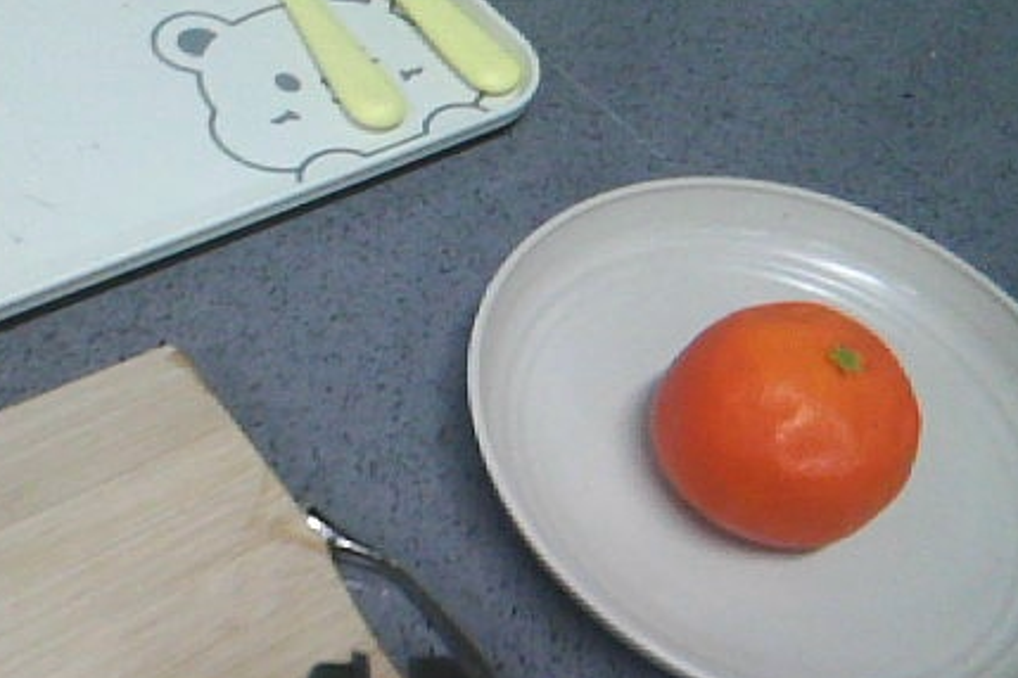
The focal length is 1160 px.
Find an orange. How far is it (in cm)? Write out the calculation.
Pixel: (789, 418)
Edge pixels: (698, 336), (876, 513)
Size in the image = √((876 - 698)² + (513 - 336)²) = 251 px
True size ≈ 6.8 cm
Distance = focal length × true size / size in the image = 1160 × 6.8 / 251 = 31.4 cm
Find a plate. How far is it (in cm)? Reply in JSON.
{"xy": [962, 608], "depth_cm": 34.2}
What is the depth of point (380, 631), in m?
0.311
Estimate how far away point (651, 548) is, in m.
0.340
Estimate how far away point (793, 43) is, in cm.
49.2
